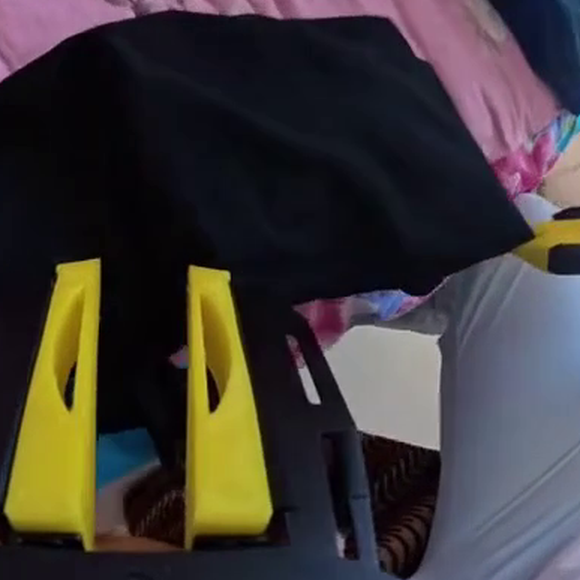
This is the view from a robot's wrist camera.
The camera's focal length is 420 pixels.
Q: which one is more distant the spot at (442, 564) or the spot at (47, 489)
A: spot at (442, 564)
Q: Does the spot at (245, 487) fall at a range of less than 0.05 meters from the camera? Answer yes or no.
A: no
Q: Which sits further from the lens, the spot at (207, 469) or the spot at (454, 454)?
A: spot at (454, 454)
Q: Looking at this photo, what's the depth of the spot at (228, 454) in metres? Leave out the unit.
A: 0.07
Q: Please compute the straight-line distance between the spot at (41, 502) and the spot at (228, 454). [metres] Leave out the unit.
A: 0.03
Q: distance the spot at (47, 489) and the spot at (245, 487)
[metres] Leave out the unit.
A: 0.03
